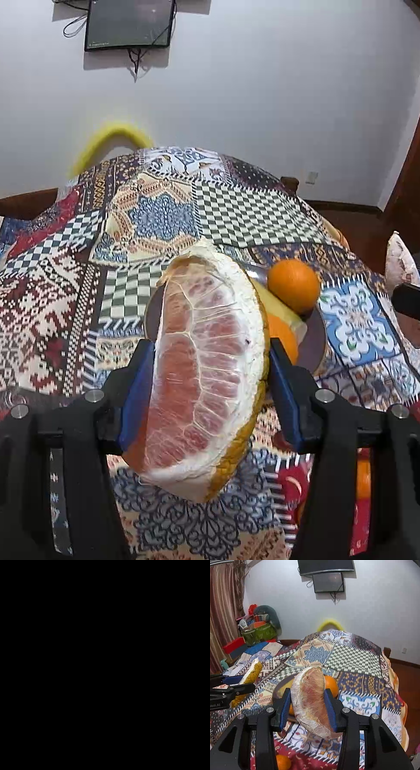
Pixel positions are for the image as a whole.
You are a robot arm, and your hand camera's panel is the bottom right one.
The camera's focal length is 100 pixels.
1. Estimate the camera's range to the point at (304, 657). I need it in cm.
Depth: 48.4 centimeters.
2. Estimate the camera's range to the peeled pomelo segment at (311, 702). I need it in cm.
Depth: 10.4 centimeters.
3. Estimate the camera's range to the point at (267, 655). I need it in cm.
Depth: 89.9 centimeters.
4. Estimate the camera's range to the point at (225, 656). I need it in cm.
Depth: 121.0 centimeters.
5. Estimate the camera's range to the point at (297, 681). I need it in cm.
Depth: 10.9 centimeters.
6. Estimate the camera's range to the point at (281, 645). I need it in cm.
Depth: 100.8 centimeters.
